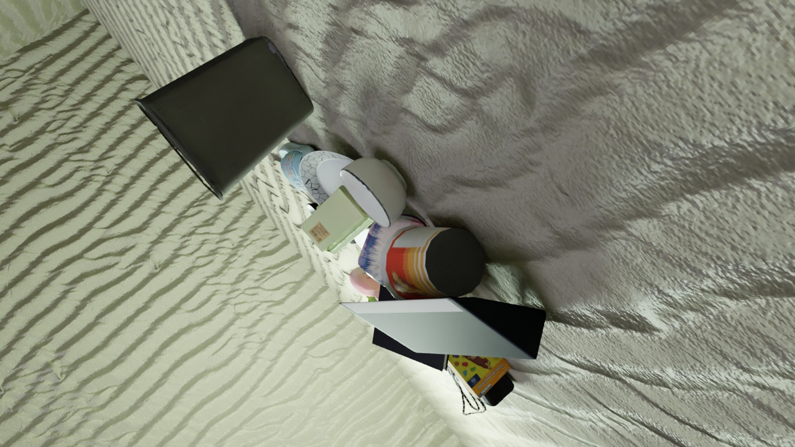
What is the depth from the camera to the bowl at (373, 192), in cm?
86.7
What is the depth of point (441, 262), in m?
0.763
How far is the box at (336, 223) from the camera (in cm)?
101.2
